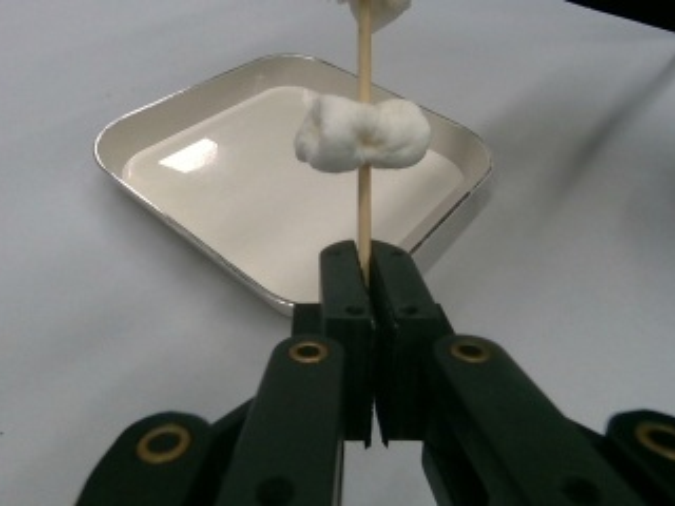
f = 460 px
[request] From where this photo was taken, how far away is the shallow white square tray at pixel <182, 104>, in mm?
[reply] About 236 millimetres.
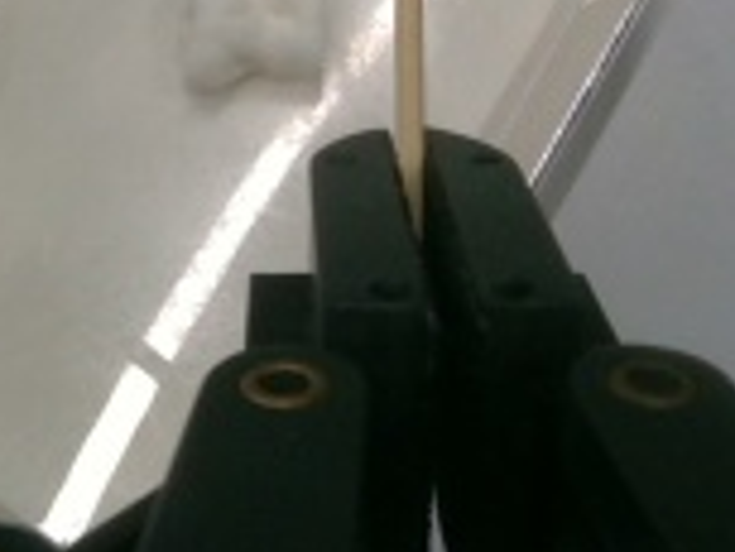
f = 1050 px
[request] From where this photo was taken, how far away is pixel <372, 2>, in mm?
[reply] About 175 millimetres.
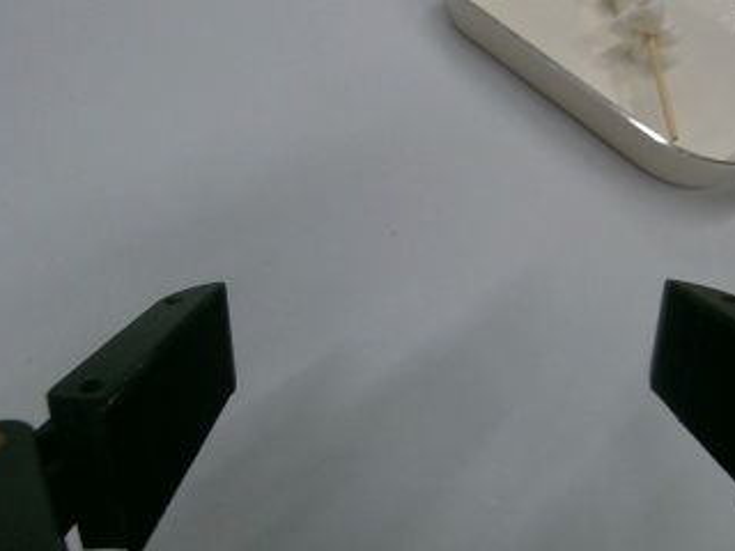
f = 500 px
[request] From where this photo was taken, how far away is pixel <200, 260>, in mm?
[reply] About 147 millimetres.
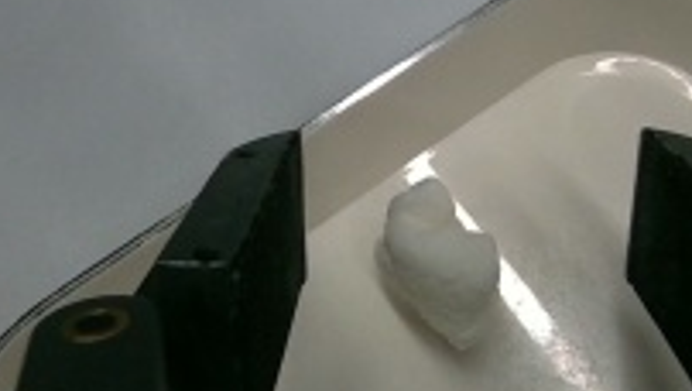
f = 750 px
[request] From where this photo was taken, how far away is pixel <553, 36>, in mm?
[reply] About 132 millimetres.
